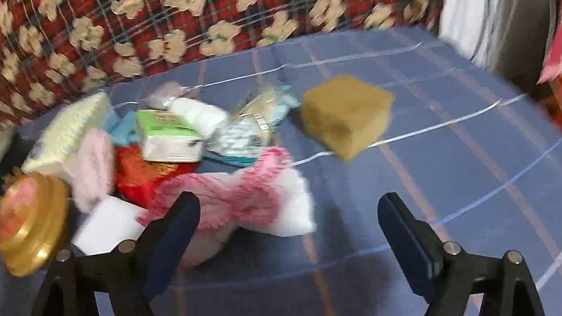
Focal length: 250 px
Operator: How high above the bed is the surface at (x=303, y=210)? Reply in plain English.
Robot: Measured up from the bed, the surface at (x=303, y=210) is at 2.5 centimetres.
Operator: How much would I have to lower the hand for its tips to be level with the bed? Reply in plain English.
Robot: The tool tip's height over the bed is 4.7 centimetres.
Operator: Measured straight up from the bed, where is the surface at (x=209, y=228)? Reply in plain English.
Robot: Relative to the bed, the height of the surface at (x=209, y=228) is 3.4 centimetres.
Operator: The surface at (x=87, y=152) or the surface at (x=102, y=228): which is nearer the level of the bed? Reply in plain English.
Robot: The one that's lower is the surface at (x=102, y=228).
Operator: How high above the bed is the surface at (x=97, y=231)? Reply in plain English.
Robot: Relative to the bed, the height of the surface at (x=97, y=231) is 2.8 centimetres.
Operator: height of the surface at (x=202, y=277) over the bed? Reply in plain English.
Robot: Relative to the bed, the height of the surface at (x=202, y=277) is 0.0 centimetres.
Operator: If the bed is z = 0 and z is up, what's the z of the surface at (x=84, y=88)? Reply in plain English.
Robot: Relative to the bed, the height of the surface at (x=84, y=88) is 2.2 centimetres.
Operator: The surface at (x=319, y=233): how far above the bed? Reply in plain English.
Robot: The surface at (x=319, y=233) is 0.0 centimetres above the bed.
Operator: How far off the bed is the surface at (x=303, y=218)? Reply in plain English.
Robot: Measured up from the bed, the surface at (x=303, y=218) is at 2.2 centimetres.
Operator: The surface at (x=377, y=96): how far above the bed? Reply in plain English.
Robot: Relative to the bed, the height of the surface at (x=377, y=96) is 3.8 centimetres.
